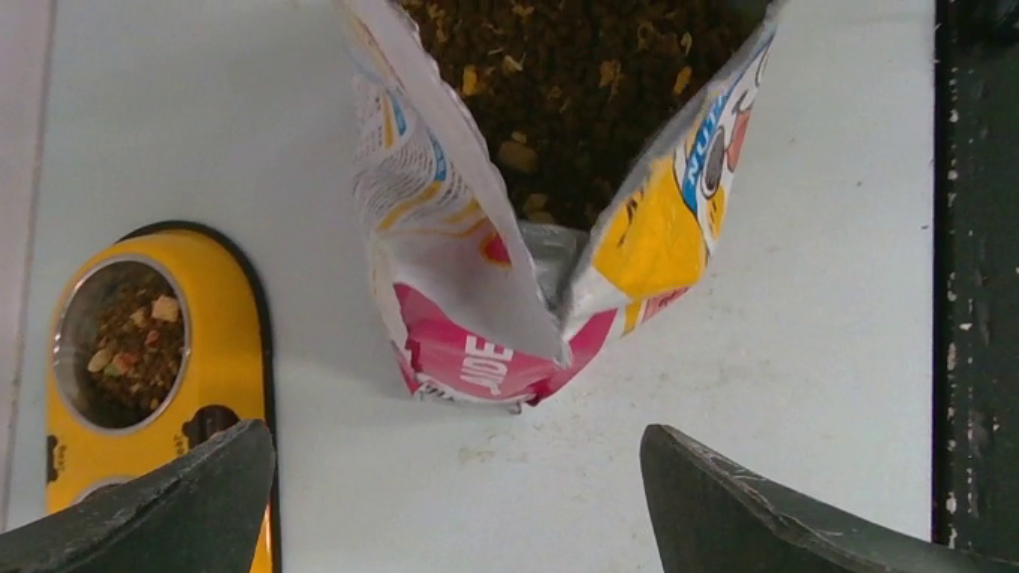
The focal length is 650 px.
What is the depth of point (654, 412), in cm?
39.5
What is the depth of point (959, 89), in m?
0.35
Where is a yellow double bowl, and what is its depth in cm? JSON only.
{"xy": [101, 452], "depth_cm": 48.2}
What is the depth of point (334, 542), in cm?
46.3
